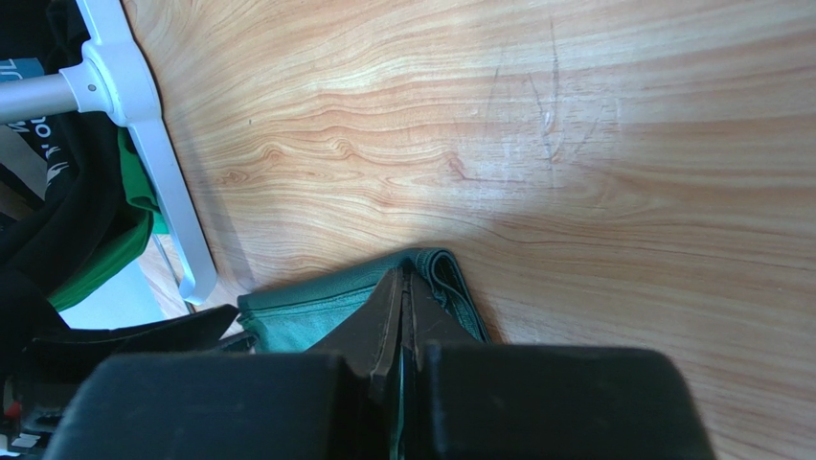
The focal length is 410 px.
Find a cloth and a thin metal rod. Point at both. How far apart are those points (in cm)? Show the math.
Cloth: pixel (290, 315), depth ≈ 25.2 cm
Thin metal rod: pixel (34, 98), depth ≈ 26.0 cm
Difference in the image plane ≈ 21.4 cm
Depth difference = 26.0 − 25.2 = 0.8 cm
Distance = √(difference in the image plane² + depth difference²) = √(21.4² + 0.8²) = 21.4 cm
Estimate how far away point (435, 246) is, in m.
0.143
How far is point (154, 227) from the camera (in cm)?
45.7
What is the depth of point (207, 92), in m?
0.230
